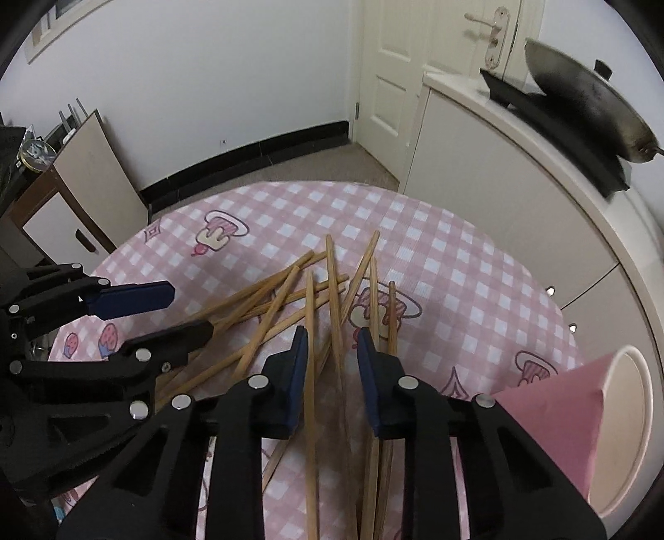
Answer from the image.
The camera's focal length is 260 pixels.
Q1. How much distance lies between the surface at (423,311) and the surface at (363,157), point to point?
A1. Around 1447 mm, point to point.

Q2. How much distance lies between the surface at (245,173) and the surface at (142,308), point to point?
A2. Around 1408 mm, point to point.

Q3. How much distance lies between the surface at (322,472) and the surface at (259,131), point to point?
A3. Around 1547 mm, point to point.

